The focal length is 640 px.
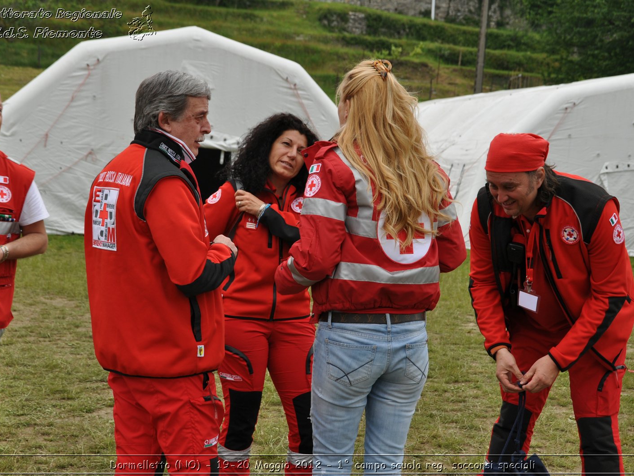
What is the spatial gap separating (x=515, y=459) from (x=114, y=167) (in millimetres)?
2000

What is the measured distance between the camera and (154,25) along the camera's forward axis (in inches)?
1368

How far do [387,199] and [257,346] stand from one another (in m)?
1.11

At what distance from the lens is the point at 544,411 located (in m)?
4.70

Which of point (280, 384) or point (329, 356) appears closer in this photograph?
point (329, 356)

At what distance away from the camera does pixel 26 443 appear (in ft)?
12.5

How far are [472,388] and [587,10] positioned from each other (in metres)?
30.2

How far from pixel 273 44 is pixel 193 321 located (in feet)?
128

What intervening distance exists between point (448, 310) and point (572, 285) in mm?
5306

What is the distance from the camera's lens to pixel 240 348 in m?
2.96

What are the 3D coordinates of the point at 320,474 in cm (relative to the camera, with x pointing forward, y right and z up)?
(234, 1, -86)

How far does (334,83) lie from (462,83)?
11.3m

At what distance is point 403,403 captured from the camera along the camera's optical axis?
2345mm

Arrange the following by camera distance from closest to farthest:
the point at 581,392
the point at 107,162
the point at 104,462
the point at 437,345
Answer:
the point at 581,392, the point at 104,462, the point at 437,345, the point at 107,162

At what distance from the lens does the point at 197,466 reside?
2.23m

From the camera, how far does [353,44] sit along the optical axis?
44.4 metres

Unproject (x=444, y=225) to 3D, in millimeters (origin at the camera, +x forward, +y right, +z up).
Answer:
(2452, 491, 46)

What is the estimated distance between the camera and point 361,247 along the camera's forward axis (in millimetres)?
2254

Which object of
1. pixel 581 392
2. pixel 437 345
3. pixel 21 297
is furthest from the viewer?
pixel 21 297

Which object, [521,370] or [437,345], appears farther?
[437,345]

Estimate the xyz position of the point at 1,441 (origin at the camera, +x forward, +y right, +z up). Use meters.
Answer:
(3.80, -1.86, -1.20)

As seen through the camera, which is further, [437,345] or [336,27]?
[336,27]

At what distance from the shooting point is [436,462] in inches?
150
